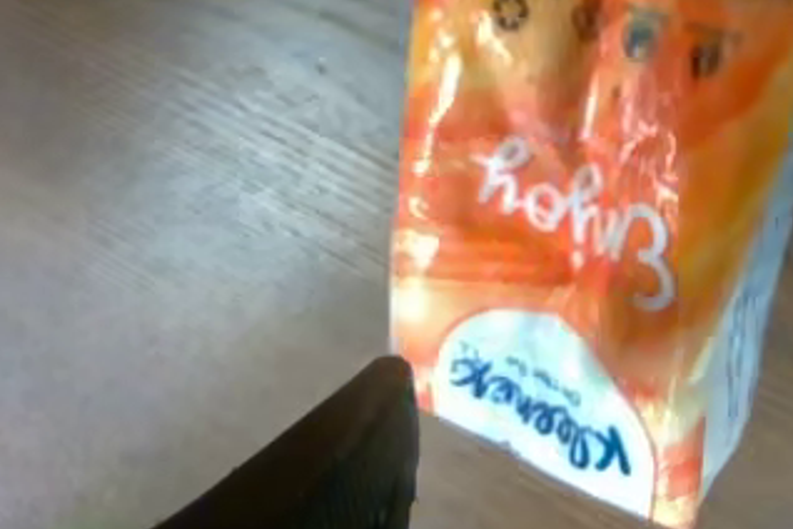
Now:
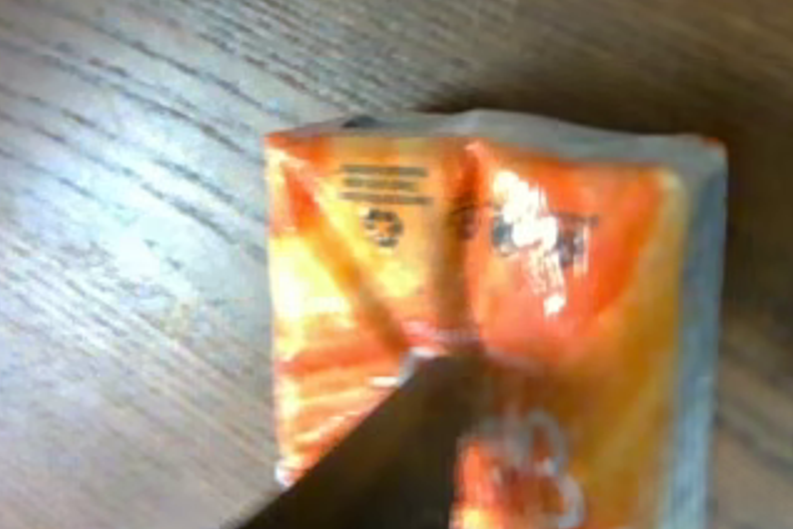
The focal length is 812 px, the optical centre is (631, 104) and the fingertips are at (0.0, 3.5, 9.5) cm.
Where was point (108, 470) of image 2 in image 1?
[294, 266]
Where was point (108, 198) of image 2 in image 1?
[256, 19]
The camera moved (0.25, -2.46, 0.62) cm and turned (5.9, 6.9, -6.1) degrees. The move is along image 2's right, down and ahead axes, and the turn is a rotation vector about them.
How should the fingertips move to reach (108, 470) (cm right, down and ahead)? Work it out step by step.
Same point in image 1: (294, 266)
Lens distortion: small
With the camera's turn undone = (294, 266) rotated by (-5.9, -6.9, 6.1) degrees = (141, 322)
Disparity in y = 322 - 470 = -148 px
Pixels from centre = 322 - 104 = 218 px
Depth = (focal length · move down - pixels from centre · move ahead) / disparity = (812 · (-2.46) - 218 · 0.62) / (-148) = (-1997.52 - 135.16) / (-148) = -2132.68 / (-148) = 14.4 cm
Right of the camera ≈ -9.4 cm
Down from the camera ≈ 6.6 cm
Offset = (right, down, depth) - fingertips = (-9.4, 6.6, 14.4) - (0.0, 3.5, 9.5) = (-9.4, 3.1, 4.9) cm
If I closed now, would that point be between the fingertips? no
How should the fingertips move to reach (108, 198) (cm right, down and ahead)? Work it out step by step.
Same point in image 1: (256, 19)
Lens distortion: small
With the camera's turn undone = (256, 19) rotated by (-5.9, -6.9, 6.1) degrees = (141, 53)
Disparity in y = 53 - 198 = -145 px
Pixels from centre = 53 - 104 = -51 px
Depth = (focal length · move down - pixels from centre · move ahead) / disparity = (812 · (-2.46) - (-51) · 0.62) / (-145) = (-1997.52 - (-31.62)) / (-145) = -1965.9 / (-145) = 13.6 cm
Right of the camera = (x - centre x) · depth / focal length = (108 - 631) · 13.6 / 812 = -8.8 cm
Down from the camera = (y - centre y) · depth / focal length = (198 - 104) · 13.6 / 812 = 1.6 cm
Offset = (right, down, depth) - fingertips = (-8.8, 1.6, 13.6) - (0.0, 3.5, 9.5) = (-8.8, -1.9, 4.1) cm
If I closed now, would that point be between the fingertips? no
